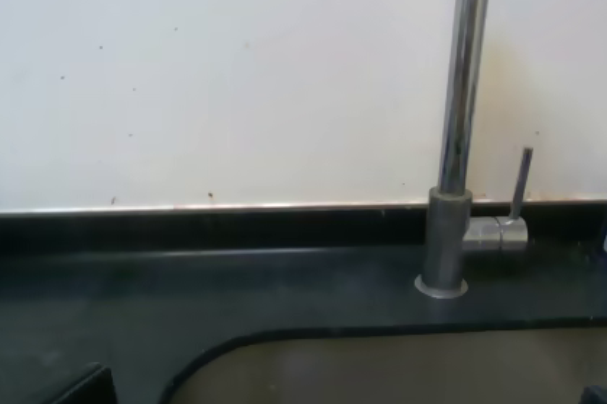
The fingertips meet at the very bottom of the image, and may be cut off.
Input: Would you say the faucet is less than 70 cm from the gripper's fingertips?
Output: yes
